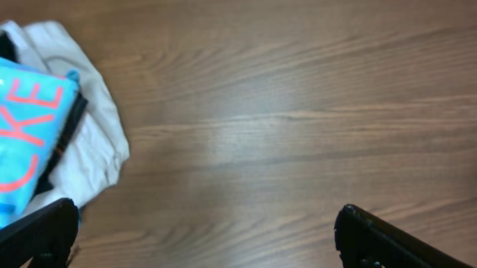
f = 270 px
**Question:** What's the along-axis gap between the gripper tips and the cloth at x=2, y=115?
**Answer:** 18.9 centimeters

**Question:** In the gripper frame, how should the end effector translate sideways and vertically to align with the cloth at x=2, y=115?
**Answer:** 22.0 centimeters to the left and 5.3 centimeters down

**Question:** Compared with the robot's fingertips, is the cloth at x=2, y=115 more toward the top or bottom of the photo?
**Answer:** top

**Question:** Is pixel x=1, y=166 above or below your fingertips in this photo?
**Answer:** above

